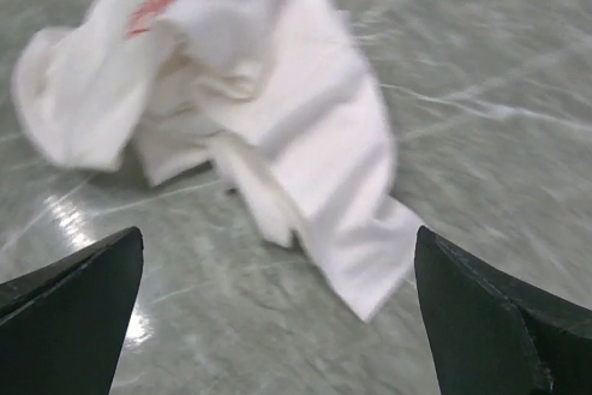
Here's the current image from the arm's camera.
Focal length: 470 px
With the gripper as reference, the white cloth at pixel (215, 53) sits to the left.
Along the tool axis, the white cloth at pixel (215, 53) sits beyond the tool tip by 18.7 cm.
